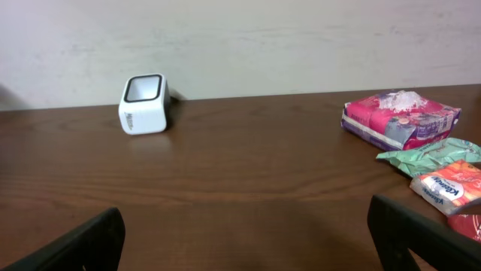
How far away along the pointing direction is the teal packet from the gripper fingertips?
A: 1.061 metres B: 0.204 metres C: 0.354 metres D: 0.613 metres
B
to reach the teal packet do the jaws go right?
A: Yes B: No
A
